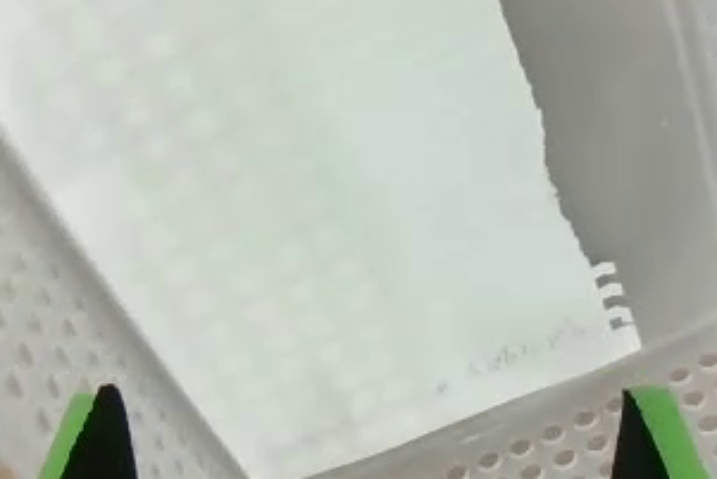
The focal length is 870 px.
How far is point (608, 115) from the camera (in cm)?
24.6
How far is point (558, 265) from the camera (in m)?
0.27
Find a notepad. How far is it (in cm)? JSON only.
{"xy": [220, 20], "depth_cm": 21.2}
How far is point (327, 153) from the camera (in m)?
0.23
